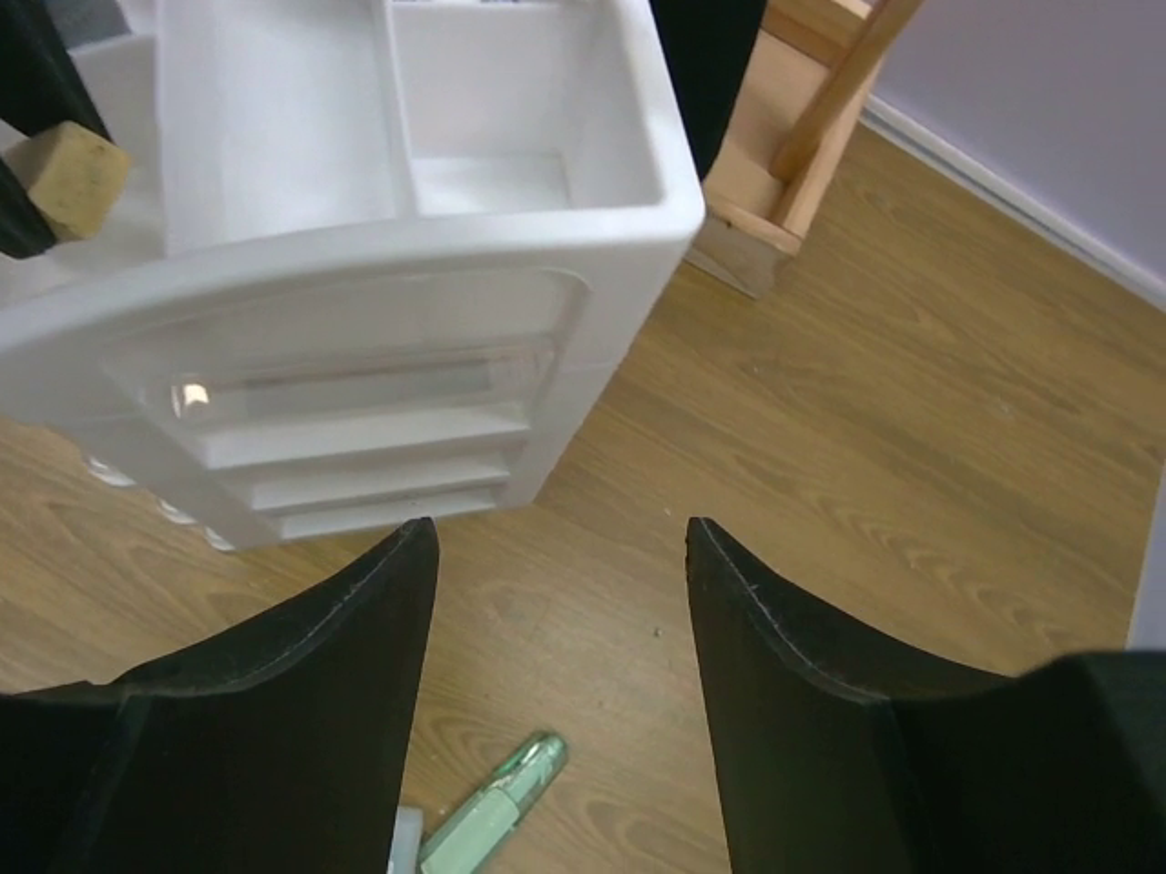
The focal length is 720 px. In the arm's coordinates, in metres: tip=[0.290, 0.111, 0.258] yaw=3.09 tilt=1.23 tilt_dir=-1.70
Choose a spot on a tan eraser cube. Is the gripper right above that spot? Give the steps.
Tan eraser cube: pixel (70, 172)
Spot straight below the gripper: (479, 635)
Error right in the picture ≈ -0.103 m
Error up in the picture ≈ 0.068 m
Picture right, in the arm's axes = (cos(yaw), sin(yaw)) = (cos(3.09), sin(3.09)) = (-0.999, 0.052)
Picture up, in the arm's axes = (-sin(yaw), cos(yaw)) = (-0.052, -0.999)
Move = error right × picture right + error up × picture up = -0.103 × (-0.999, 0.052) + 0.068 × (-0.052, -0.999) = (0.099, -0.073) m
New position = tip + move = (0.290, 0.111) + (0.099, -0.073) = (0.389, 0.038) m
Distance to move = √(0.099² + (-0.073)²) = 0.123 m
Lined up (within 0.02 m)? 0.123 ≥ 0.02, so no
